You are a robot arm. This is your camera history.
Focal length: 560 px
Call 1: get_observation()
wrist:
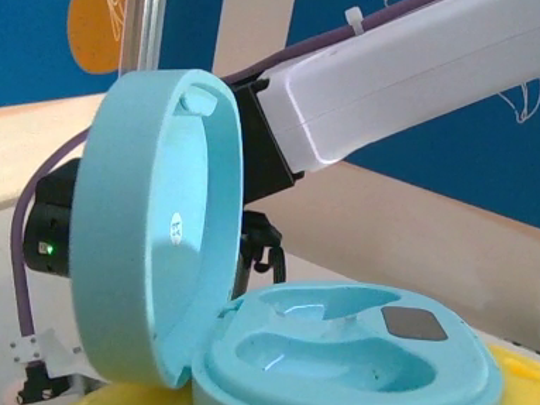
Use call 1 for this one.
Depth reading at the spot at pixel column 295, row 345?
I'd say 8.0 cm.
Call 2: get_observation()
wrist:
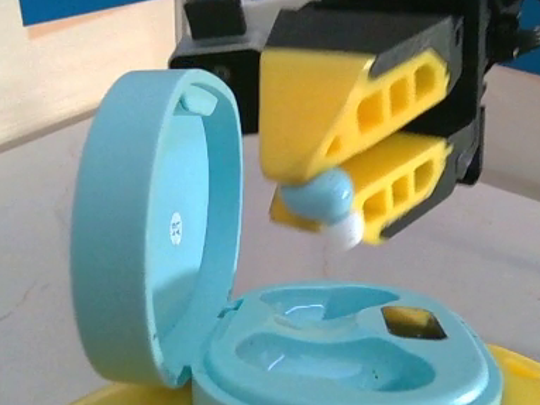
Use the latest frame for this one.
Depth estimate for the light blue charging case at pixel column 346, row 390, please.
That's 6.2 cm.
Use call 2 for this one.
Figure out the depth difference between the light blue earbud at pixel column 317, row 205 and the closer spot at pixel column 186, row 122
5.9 cm, approximately.
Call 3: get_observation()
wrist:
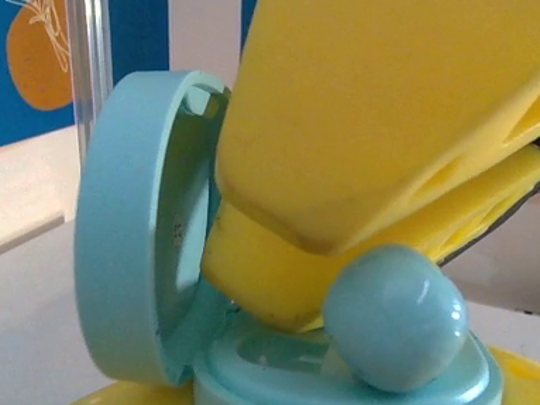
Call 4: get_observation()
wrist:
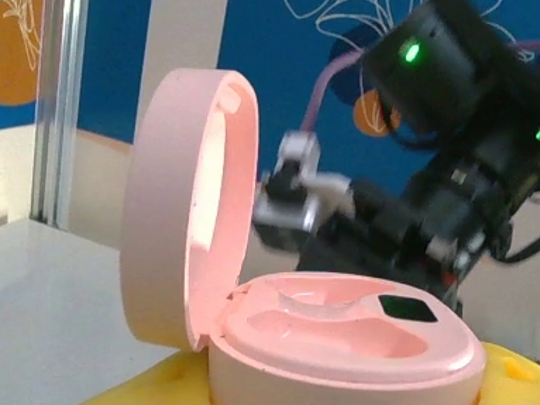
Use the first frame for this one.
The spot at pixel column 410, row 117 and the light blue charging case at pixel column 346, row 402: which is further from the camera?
The spot at pixel column 410, row 117, it's more distant.
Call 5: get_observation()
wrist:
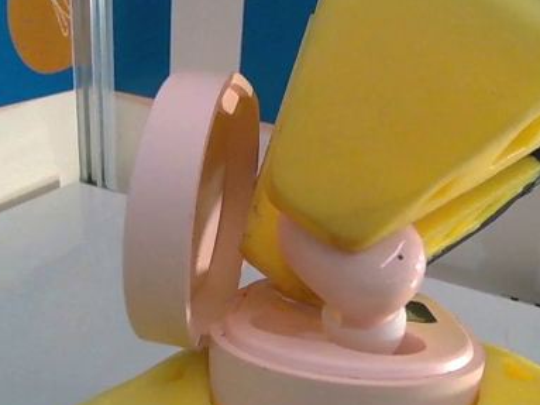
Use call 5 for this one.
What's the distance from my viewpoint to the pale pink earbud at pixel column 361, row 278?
Looks like 6.7 cm.
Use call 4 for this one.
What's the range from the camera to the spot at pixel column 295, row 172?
The spot at pixel column 295, row 172 sits about 31.7 cm away.
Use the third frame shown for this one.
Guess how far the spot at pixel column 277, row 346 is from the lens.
Roughly 7.4 cm from the viewpoint.
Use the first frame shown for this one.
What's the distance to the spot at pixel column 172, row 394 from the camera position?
8.3 cm.
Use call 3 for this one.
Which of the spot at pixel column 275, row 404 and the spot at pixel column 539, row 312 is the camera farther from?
The spot at pixel column 539, row 312 is further away.
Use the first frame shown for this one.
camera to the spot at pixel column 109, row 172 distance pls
The camera is 7.1 cm from the spot at pixel column 109, row 172.
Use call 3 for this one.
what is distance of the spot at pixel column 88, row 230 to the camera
The spot at pixel column 88, row 230 sits about 6.5 cm away.
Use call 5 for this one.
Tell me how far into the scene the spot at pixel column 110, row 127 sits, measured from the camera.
About 88.8 cm.
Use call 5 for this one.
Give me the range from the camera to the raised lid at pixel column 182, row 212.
7.2 cm, roughly.
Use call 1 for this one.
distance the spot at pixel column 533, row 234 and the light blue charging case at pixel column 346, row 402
About 69.4 cm apart.
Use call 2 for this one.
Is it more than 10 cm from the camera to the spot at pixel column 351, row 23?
yep
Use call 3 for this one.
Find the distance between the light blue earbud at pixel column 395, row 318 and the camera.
Roughly 6.0 cm.
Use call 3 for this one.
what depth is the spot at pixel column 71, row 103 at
Estimated at 84.3 cm.
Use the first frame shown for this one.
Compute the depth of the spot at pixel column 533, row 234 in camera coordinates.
The spot at pixel column 533, row 234 sits about 67.6 cm away.
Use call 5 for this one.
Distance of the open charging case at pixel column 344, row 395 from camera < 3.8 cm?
nope
